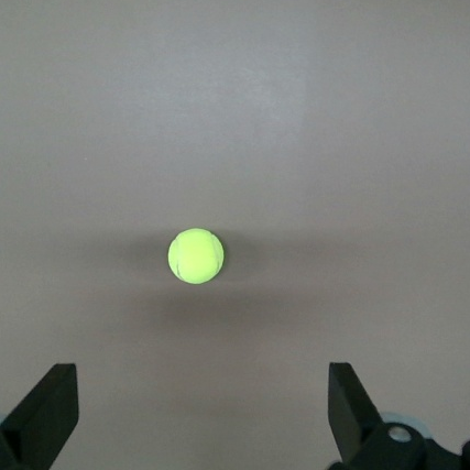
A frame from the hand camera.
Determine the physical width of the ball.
6.5 cm
